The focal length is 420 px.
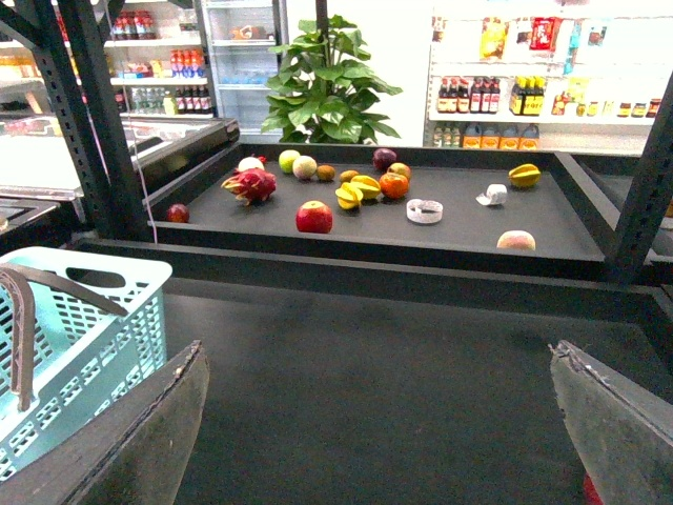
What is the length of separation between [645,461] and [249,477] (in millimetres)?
546

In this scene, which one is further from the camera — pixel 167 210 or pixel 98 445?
pixel 167 210

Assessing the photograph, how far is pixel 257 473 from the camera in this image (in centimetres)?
53.5

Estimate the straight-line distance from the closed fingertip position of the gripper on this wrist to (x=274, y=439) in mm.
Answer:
536

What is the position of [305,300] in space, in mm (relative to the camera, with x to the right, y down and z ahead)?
(-64, 86, 842)

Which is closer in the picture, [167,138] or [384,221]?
[384,221]

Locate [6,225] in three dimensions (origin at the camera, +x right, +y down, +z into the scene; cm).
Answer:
(-69.3, -6.7, 86.9)

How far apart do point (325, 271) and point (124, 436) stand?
0.78m

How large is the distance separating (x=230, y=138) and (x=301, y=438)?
1387 millimetres

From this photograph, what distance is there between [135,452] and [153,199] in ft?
4.04

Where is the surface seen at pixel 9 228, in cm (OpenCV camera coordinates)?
(-68.0, -6.0, 86.1)

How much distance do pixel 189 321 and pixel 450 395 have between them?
492 mm

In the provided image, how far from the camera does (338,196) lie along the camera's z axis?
1.26 m

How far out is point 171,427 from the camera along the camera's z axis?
81 mm

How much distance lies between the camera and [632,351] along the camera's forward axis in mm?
686

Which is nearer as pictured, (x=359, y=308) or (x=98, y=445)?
(x=98, y=445)

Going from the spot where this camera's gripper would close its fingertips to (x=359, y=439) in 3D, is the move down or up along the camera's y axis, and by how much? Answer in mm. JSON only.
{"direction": "down", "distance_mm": 226}

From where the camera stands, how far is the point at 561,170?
4.411 feet

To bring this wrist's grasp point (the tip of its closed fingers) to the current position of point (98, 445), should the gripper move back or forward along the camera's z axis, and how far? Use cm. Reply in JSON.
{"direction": "back", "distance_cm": 3.4}

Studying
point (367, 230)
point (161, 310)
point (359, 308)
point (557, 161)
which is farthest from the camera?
point (557, 161)

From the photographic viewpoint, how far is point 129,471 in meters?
0.07

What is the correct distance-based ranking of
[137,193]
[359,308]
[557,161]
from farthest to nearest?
[557,161] > [137,193] > [359,308]

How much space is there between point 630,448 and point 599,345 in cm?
74.6

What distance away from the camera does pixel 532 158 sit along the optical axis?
1.46m

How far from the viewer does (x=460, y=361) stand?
0.69 meters

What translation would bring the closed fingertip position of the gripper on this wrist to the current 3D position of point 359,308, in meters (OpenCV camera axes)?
(0.035, 0.077, 0.715)

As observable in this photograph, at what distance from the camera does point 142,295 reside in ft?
1.76
